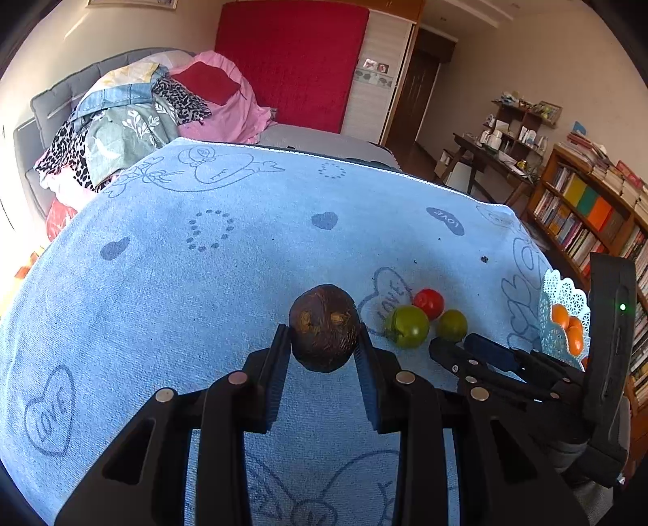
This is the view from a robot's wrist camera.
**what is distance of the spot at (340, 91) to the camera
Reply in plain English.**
234.0 centimeters or so.

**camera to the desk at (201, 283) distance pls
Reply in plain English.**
Roughly 18.7 centimeters.

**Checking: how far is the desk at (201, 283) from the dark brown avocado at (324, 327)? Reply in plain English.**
Roughly 13.0 centimeters in a straight line.

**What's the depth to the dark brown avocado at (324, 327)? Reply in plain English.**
The dark brown avocado at (324, 327) sits about 10.3 centimeters away.

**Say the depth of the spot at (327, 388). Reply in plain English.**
15.2 centimeters from the camera.

